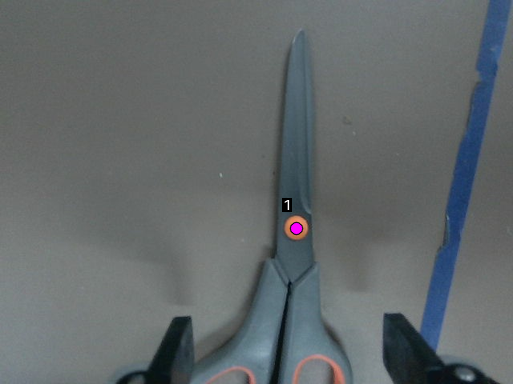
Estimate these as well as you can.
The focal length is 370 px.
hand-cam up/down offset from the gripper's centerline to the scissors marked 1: up 43 mm
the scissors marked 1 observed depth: 157 mm
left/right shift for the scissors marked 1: right 4 mm
